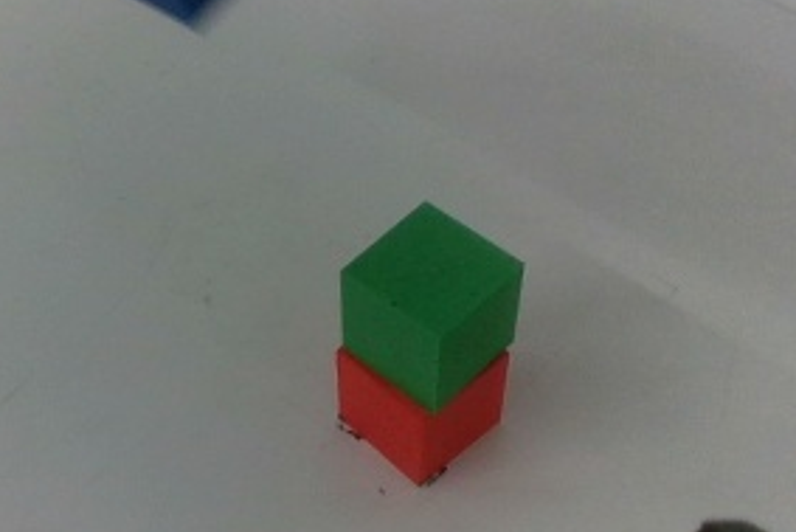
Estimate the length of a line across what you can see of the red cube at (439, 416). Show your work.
Physical span ≈ 6.6 cm
Edge pixels: (340, 415), (498, 418)
Span in pixels = √((498 - 340)² + (418 - 415)²) = 158 px
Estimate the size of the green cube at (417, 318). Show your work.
Physical span ≈ 6.6 cm
Edge pixels: (378, 373), (477, 236)
Span in pixels = √((477 - 378)² + (373 - 236)²) = 169 px
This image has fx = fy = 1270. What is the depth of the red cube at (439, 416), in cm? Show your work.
Depth = focal length × physical span / span in pixels = 1270 × 6.6 / 158 = 53.1 cm
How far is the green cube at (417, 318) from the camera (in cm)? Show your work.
Depth = focal length × physical span / span in pixels = 1270 × 6.6 / 169 = 49.6 cm
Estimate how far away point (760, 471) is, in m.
0.523
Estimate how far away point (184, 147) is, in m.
0.664
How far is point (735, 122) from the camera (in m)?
0.642
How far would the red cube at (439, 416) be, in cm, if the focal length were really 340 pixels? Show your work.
Depth = focal length × physical span / span in pixels = 340 × 6.6 / 158 = 14.2 cm
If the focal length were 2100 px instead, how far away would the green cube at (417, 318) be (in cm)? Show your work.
Depth = focal length × physical span / span in pixels = 2100 × 6.6 / 169 = 82.0 cm
